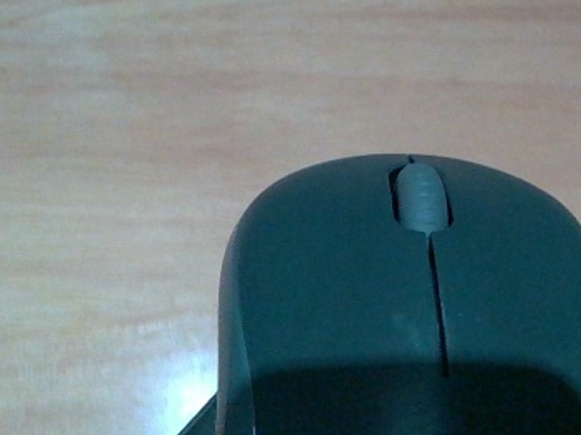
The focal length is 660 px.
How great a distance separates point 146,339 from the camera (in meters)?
0.12

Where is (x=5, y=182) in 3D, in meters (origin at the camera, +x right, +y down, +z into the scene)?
(-0.056, -0.007, 0.138)

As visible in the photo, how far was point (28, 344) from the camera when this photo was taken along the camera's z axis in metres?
0.12

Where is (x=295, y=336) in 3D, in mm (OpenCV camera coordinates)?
(1, 14, 78)

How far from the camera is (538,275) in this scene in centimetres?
8.3

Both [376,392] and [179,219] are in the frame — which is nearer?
[376,392]

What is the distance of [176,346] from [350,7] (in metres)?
0.10

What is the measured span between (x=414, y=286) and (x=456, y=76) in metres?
0.10

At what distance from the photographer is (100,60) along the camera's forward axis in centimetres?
16.0

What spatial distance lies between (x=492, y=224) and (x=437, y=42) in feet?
0.31

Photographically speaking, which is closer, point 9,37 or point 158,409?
point 158,409

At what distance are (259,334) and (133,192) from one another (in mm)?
67

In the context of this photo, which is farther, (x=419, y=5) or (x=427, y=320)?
(x=419, y=5)

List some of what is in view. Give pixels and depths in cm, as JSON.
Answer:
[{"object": "mouse", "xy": [434, 402], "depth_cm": 7.1}]

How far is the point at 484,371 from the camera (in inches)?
2.88

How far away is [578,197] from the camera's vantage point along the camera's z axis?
141 mm

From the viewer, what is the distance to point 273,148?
0.15 meters

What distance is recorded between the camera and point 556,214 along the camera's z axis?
9.5 centimetres
